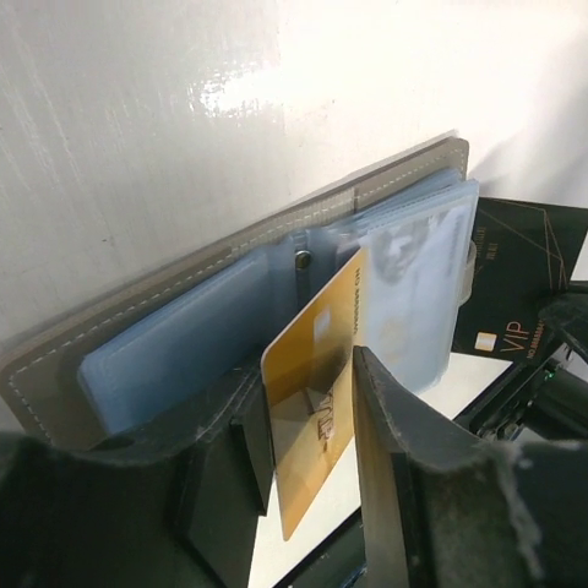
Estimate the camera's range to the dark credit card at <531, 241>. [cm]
Somewhere near 19.0 centimetres.

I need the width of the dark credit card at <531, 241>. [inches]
About 1.5 inches, judging by the image.

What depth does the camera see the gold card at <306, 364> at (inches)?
Its depth is about 5.2 inches.

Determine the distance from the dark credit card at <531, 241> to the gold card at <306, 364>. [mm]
I get 112 millimetres.

